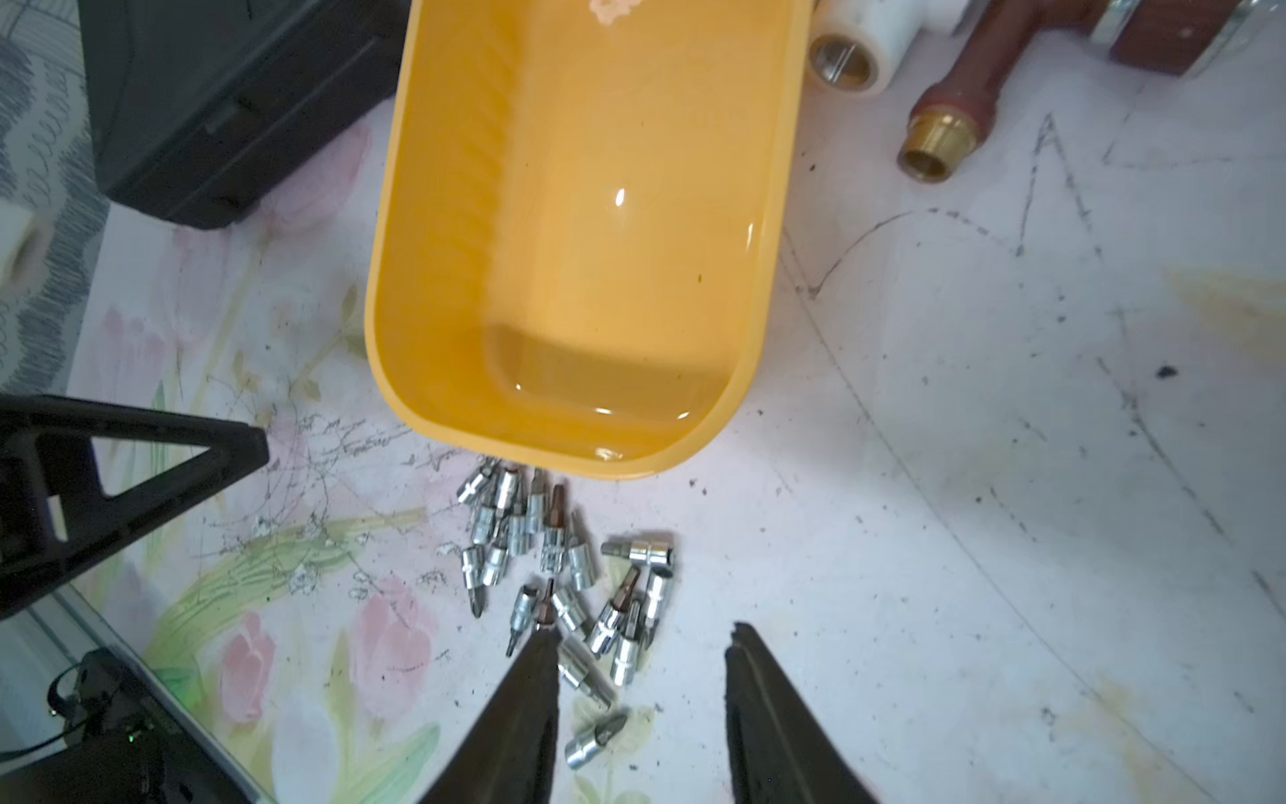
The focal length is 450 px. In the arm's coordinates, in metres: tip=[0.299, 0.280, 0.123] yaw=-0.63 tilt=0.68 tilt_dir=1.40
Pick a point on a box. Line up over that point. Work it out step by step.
Box: at (591, 242)
Going straight down, the gripper lands at: (723, 551)
Error right in the picture ≈ -0.062 m
Error up in the picture ≈ 0.136 m
Picture right, in the arm's axes = (cos(yaw), sin(yaw)) = (cos(-0.63), sin(-0.63)) = (0.808, -0.589)
Picture up, in the arm's axes = (-sin(yaw), cos(yaw)) = (0.589, 0.808)
Move = error right · picture right + error up · picture up = -0.062 · (0.808, -0.589) + 0.136 · (0.589, 0.808) = (0.030, 0.146) m
Goal = tip + move = (0.299, 0.280) + (0.030, 0.146) = (0.329, 0.426) m
Length of the move = √(0.030² + 0.146²) = 0.149 m
Lined up to begin with (within 0.02 m)? 0.149 ≥ 0.02, so no
